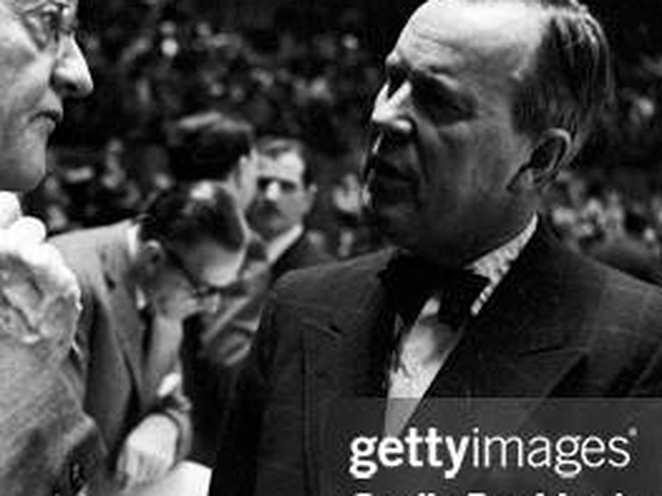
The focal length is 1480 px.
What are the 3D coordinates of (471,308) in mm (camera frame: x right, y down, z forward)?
(135, 58, 1448)

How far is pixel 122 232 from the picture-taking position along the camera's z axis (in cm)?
248

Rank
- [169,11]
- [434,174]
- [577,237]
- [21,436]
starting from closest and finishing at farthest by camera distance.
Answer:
1. [21,436]
2. [434,174]
3. [577,237]
4. [169,11]

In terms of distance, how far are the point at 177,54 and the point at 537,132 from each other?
0.78 metres

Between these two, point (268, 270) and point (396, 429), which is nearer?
point (396, 429)

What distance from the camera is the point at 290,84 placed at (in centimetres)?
202

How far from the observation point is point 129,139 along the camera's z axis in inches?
90.1

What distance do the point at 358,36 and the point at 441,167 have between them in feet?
1.26

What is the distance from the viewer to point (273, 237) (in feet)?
7.10

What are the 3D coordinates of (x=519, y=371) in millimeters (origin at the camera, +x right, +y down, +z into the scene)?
(178, 117, 1428)

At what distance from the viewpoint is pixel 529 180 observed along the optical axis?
1433 millimetres

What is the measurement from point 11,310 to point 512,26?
634 millimetres

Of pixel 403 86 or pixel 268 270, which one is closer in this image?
pixel 403 86

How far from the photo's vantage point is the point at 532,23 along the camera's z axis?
1431mm

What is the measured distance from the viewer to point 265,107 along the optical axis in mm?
2120

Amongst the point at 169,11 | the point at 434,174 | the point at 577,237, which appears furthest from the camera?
the point at 169,11

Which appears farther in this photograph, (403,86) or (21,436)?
(403,86)

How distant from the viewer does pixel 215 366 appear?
92.1 inches

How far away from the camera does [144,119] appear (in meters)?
2.31

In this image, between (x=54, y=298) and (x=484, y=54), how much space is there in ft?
1.86

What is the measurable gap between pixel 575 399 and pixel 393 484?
0.20m

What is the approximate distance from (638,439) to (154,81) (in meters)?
0.97

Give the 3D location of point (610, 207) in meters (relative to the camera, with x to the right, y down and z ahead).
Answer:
(0.33, -0.05, 1.80)
